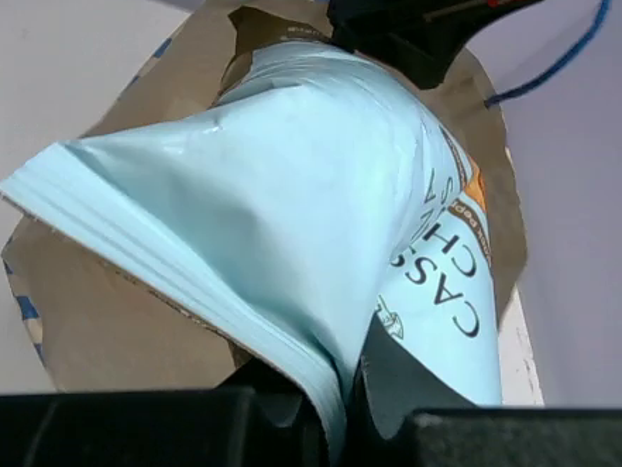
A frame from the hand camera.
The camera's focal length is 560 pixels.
<question>How far does the point at (602, 75) lie from the point of view of this shot?</question>
<answer>72 cm</answer>
<question>Depth reading at the point at (559, 346)?</question>
<answer>73 cm</answer>
<question>Tell me the distance between the camera and the point at (560, 157).</question>
<answer>76 cm</answer>
<question>Where along the depth axis is the point at (557, 191), counting from the camera?</question>
<answer>76 cm</answer>
<question>How far back from the lens is the point at (576, 352)?</question>
<answer>71 cm</answer>
<question>How far does the camera sit from the point at (301, 322)?</question>
<answer>9 cm</answer>
<question>Need depth of the point at (415, 23) from the camera.</question>
<answer>24 cm</answer>
<question>distance from the point at (559, 346) to the point at (557, 191)?</question>
<answer>21 cm</answer>
